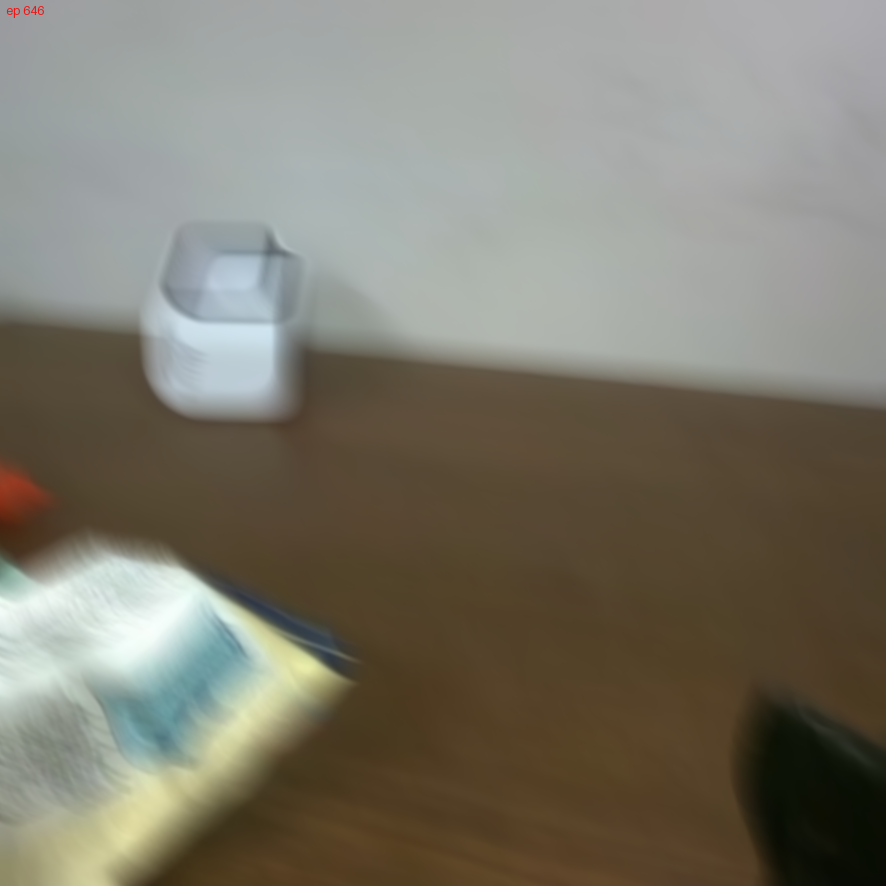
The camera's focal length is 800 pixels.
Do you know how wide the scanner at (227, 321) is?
Approximately 0.094 metres

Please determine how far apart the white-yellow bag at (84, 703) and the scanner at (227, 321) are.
Approximately 0.309 metres

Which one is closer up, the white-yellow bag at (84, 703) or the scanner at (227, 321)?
The white-yellow bag

